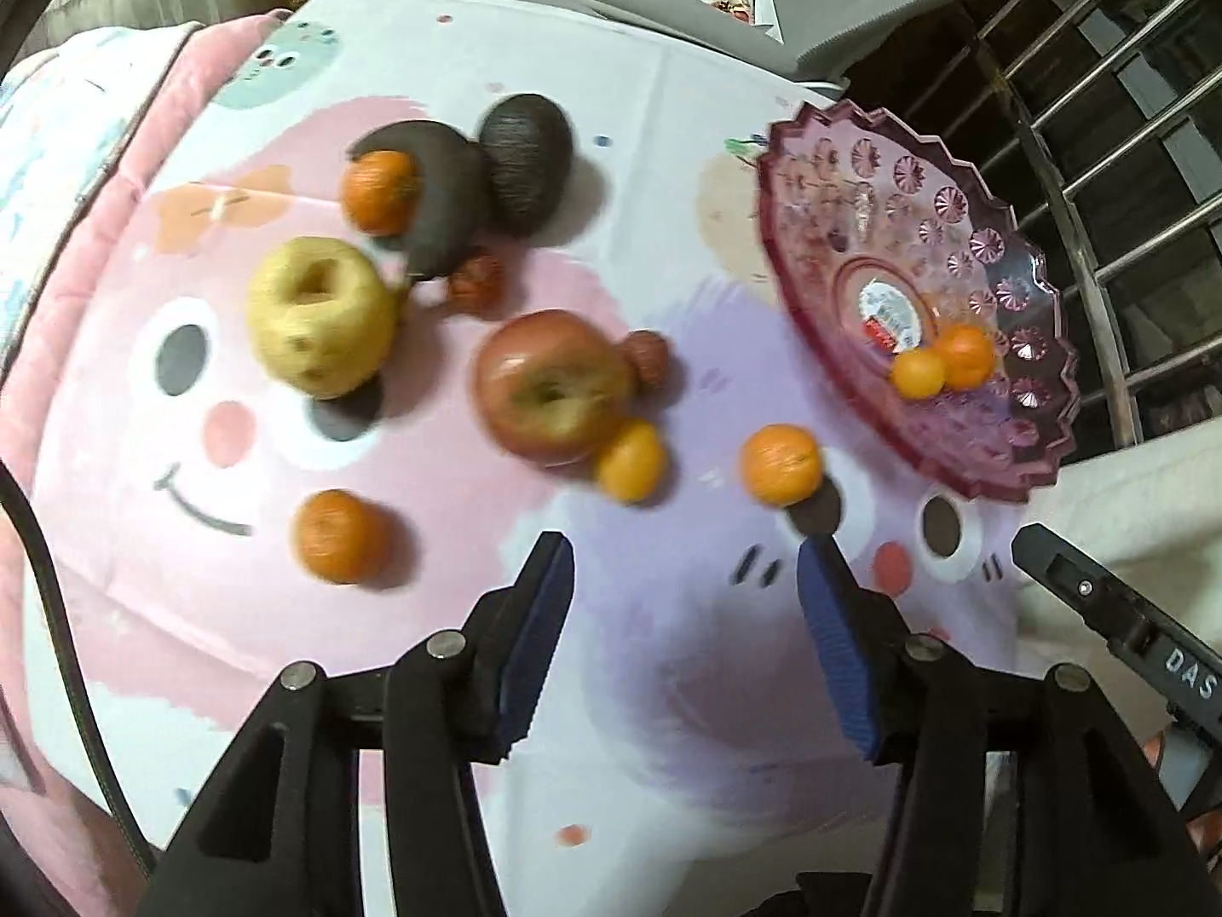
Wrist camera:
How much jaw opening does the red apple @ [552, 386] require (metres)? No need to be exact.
0.06 metres
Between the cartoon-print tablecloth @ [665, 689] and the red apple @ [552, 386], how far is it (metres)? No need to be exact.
0.15 metres
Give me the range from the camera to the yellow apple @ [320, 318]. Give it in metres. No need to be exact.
0.17 metres
